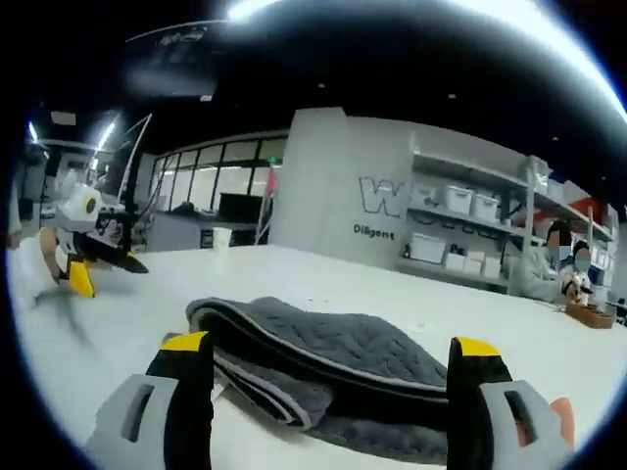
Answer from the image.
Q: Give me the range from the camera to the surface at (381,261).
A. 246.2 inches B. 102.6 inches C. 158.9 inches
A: B. 102.6 inches
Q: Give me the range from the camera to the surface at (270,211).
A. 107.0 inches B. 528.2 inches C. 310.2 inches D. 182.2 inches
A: A. 107.0 inches
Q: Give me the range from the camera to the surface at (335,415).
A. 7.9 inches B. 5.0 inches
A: B. 5.0 inches
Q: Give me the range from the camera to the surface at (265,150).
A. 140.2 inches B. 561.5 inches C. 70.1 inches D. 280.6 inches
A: A. 140.2 inches
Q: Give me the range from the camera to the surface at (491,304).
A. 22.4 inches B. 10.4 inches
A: A. 22.4 inches
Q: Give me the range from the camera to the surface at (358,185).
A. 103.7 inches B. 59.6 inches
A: A. 103.7 inches
